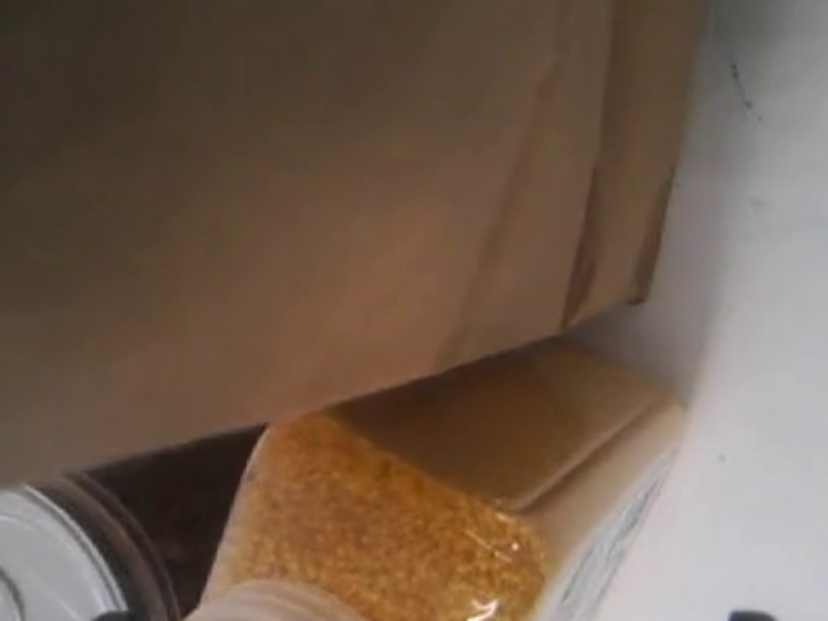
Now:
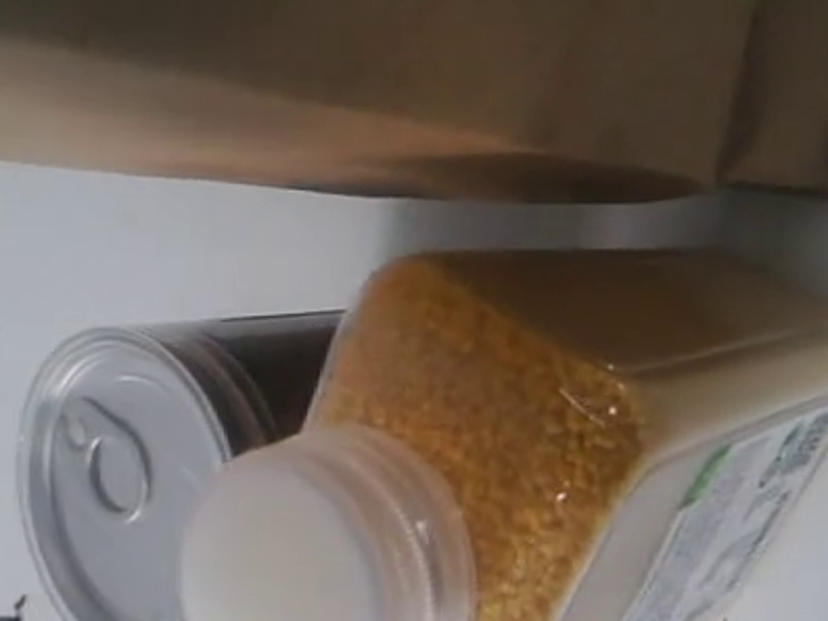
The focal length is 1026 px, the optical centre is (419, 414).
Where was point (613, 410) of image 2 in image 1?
[516, 546]
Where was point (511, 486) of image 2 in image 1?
out of view
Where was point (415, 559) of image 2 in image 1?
out of view
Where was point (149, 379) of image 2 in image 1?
[18, 517]
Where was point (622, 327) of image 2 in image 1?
[500, 450]
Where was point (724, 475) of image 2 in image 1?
[589, 562]
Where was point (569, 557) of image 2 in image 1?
out of view
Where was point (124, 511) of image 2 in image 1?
out of view
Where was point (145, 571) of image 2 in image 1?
out of view
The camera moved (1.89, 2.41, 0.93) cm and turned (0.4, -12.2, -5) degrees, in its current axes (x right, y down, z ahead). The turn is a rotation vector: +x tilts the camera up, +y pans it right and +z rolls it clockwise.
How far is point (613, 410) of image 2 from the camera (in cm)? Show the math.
In image 1: (516, 546)
Lens distortion: small
Corrected for the turn = (516, 546) rotated by (-0.4, 12.2, 5) degrees = (731, 577)
Disparity in y = 577 - 410 = 167 px
Pixels from centre = 577 - 414 = 163 px
Depth = (focal length · move down - pixels from centre · move ahead) / disparity = (1026 · 2.41 - 163 · 0.93) / 167 = (2472.66 - 151.59) / 167 = 2321.07 / 167 = 13.9 cm
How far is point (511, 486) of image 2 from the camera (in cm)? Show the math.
In image 1: out of view, so can't triangulate
Depth by eye ≈ 14.4 cm
